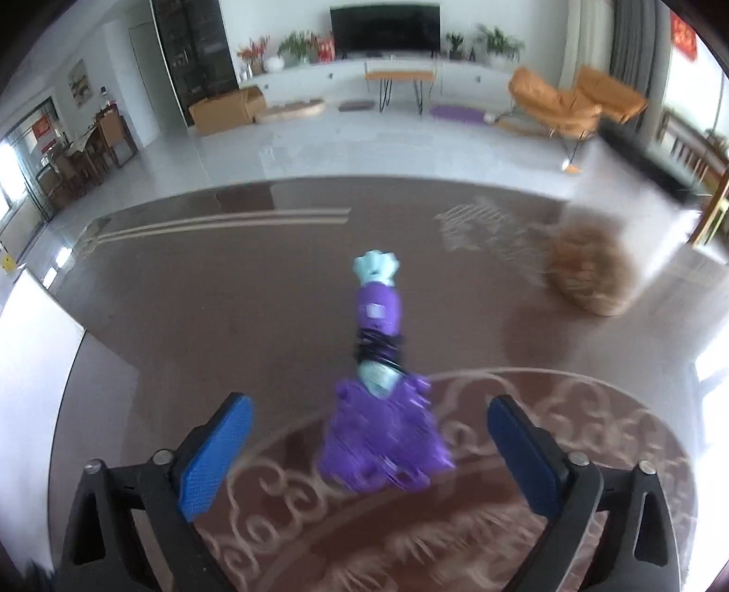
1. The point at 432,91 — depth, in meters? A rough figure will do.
About 1.91 m.
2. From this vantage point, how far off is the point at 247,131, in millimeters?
Around 2024 mm.
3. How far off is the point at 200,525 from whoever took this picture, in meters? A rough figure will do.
I'd say 0.11 m.
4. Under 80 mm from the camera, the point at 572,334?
no
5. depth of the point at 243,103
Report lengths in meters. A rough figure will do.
It's about 1.92 m away.
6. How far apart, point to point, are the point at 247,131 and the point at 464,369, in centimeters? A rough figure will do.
Looks like 259 cm.
